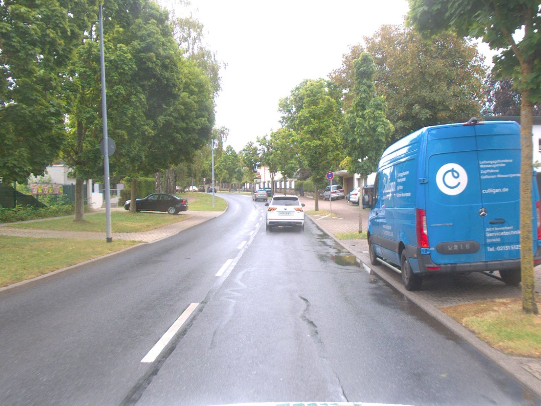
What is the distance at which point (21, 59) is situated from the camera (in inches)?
537

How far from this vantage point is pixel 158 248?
1744 centimetres

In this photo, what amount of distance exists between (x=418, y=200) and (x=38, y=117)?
10.8 meters

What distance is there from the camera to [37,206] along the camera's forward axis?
30676mm

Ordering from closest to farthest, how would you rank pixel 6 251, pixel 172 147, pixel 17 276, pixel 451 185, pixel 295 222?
pixel 451 185 → pixel 17 276 → pixel 6 251 → pixel 295 222 → pixel 172 147

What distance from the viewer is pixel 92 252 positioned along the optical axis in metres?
15.1

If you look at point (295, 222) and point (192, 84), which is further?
point (192, 84)

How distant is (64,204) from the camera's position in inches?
1355

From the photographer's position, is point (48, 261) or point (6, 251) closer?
point (48, 261)

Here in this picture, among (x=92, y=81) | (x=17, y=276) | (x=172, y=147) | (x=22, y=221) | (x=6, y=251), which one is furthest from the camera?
(x=172, y=147)

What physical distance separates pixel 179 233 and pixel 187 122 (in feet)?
35.0

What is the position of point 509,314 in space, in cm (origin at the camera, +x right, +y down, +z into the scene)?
(298, 132, 672)

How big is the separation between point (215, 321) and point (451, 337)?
351cm

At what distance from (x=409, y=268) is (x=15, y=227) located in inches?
758

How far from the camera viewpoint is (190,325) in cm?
682

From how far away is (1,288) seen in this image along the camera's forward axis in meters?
9.21

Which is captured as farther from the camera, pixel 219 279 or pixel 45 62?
pixel 45 62

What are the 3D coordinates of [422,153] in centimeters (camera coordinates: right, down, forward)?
(235, -73, 839)

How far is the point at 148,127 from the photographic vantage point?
24.7 m

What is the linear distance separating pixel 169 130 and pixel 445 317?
27.4 metres

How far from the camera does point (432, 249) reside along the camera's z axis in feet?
27.0

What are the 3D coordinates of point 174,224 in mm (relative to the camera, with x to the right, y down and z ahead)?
(-5083, 1102, 29191)

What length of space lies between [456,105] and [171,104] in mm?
16385
